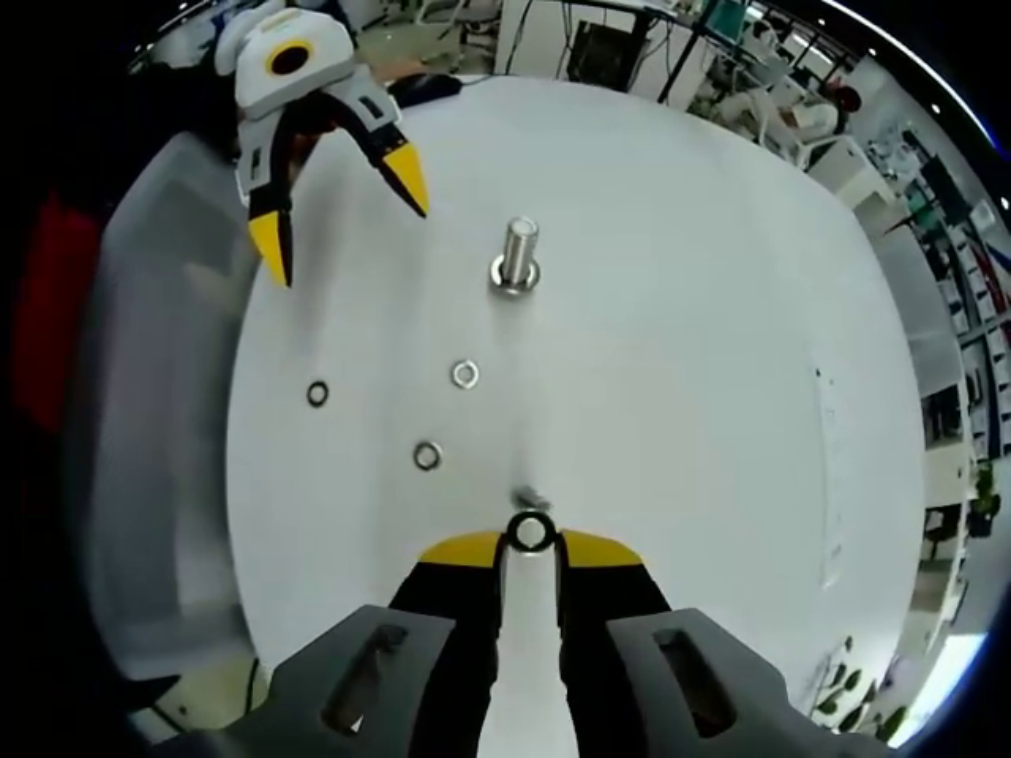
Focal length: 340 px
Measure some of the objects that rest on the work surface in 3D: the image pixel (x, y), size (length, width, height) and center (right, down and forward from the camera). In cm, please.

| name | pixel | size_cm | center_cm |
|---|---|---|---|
| silver metal bolt | [515, 270] | [3.5, 2.7, 6.7] | [0.8, -7.8, 21.8] |

